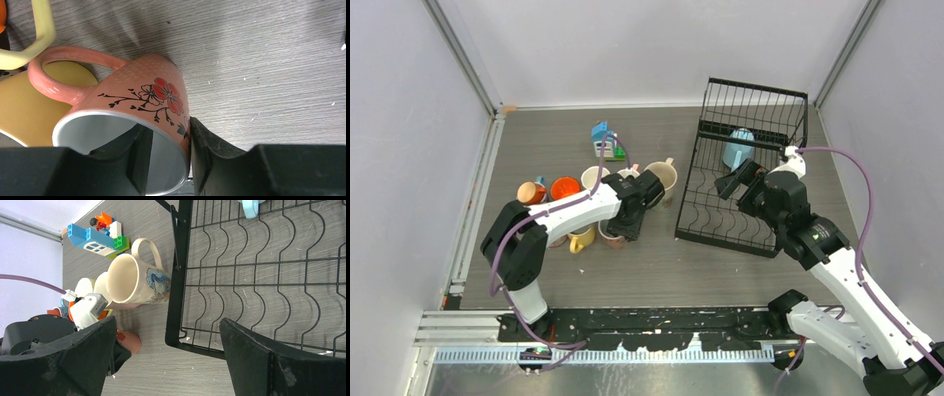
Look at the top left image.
Prompt: Which way should the end effector shift to line up with the yellow cup at <24, 106>, left or right?
a. left
b. right
Response: a. left

